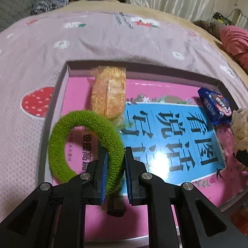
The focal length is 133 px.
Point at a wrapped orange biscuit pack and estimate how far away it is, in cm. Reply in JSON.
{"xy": [108, 95], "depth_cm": 14.5}
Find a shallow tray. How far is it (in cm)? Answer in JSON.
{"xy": [218, 83], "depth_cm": 21.8}
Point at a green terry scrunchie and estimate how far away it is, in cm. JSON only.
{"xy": [59, 138], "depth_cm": 11.2}
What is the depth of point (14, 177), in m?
0.10
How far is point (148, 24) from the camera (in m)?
0.42
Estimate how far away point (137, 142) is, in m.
0.15
